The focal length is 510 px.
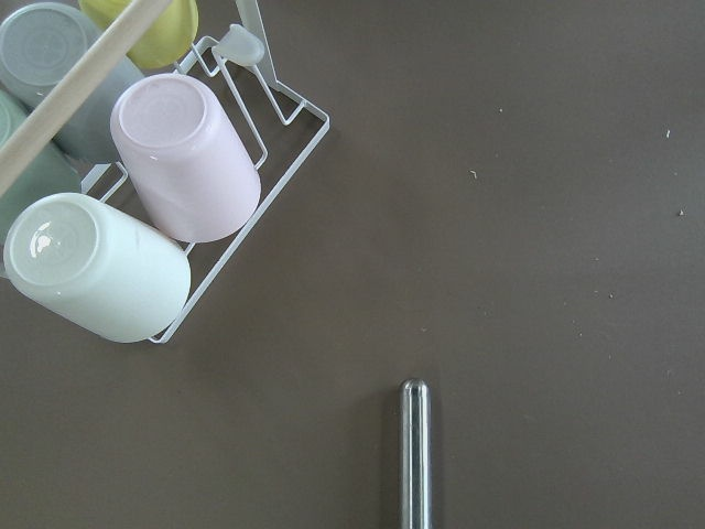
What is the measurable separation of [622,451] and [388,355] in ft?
0.644

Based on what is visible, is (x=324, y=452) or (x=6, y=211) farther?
(x=324, y=452)

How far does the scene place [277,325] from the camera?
1.345 ft

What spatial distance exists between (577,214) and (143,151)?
13.43 inches

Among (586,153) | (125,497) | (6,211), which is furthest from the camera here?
(586,153)

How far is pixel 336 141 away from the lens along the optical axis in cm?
43.9

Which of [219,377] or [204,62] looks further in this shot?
[204,62]

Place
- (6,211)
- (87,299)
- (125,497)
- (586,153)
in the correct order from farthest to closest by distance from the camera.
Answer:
1. (586,153)
2. (125,497)
3. (6,211)
4. (87,299)

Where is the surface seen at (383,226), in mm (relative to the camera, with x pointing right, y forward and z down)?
(26, 426, -34)

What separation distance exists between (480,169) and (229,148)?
232 millimetres

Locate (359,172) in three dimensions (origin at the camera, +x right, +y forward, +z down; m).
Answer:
(0.006, 0.434, -0.081)

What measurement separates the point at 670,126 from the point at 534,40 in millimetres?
140

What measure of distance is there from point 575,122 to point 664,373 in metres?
0.221

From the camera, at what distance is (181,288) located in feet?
1.036

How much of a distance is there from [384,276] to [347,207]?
0.066 m

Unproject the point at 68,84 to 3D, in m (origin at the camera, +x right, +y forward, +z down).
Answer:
(-0.144, 0.258, -0.093)

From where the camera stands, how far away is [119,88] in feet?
0.989

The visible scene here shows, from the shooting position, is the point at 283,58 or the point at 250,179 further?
the point at 283,58

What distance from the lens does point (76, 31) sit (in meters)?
0.275

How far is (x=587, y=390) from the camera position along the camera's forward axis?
40.5 cm

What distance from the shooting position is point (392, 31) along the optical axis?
458mm

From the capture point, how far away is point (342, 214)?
1.403 feet

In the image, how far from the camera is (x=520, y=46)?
0.458 m
